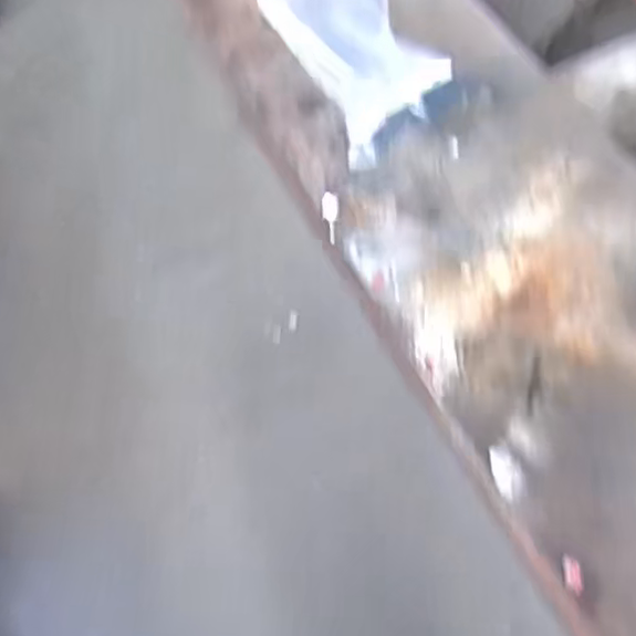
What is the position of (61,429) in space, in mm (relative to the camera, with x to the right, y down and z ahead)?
(-573, 250, 1634)

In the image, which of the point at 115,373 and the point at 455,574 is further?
the point at 115,373

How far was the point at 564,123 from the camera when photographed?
1228 mm

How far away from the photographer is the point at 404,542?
4.712 ft

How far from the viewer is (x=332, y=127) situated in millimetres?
1254

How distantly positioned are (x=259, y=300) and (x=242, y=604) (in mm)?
671

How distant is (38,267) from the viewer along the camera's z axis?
182.2 cm

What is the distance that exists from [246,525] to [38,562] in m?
0.492

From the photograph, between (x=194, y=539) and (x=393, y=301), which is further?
(x=194, y=539)

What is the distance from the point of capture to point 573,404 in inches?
37.99

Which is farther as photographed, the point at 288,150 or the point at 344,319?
the point at 344,319

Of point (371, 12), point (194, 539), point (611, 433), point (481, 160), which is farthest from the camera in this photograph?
point (194, 539)

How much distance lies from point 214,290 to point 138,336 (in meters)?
0.203

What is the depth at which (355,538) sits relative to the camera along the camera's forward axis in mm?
1434

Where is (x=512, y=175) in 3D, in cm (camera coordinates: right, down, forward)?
(32.2, -23.6, 118.6)

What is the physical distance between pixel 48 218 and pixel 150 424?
0.658 m

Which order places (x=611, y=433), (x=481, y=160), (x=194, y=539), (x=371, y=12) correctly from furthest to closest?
(x=194, y=539), (x=371, y=12), (x=481, y=160), (x=611, y=433)

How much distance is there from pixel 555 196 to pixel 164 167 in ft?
3.480

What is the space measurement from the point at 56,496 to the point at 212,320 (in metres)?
0.511

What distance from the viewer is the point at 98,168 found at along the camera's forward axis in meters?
1.914

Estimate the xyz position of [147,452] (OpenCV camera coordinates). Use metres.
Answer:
(-0.364, 0.289, 1.559)

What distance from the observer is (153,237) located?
178.1 centimetres

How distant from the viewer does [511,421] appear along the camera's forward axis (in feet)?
3.189
